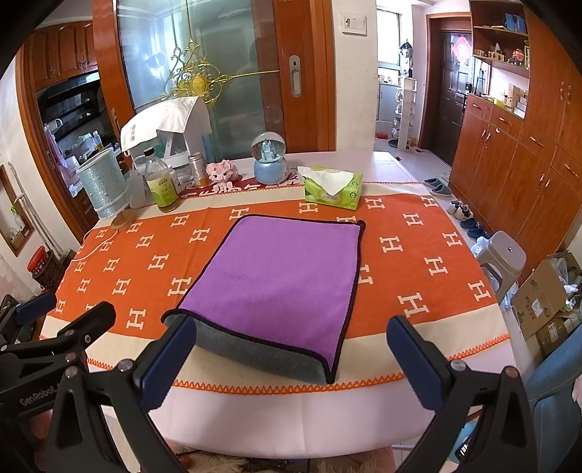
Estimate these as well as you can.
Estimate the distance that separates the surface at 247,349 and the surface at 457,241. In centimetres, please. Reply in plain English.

50.6cm

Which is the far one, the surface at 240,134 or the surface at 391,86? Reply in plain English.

Probably the surface at 391,86.

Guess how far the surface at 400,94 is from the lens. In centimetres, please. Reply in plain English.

Looks like 232.2cm.

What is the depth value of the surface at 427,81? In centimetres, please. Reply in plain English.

211.0cm.

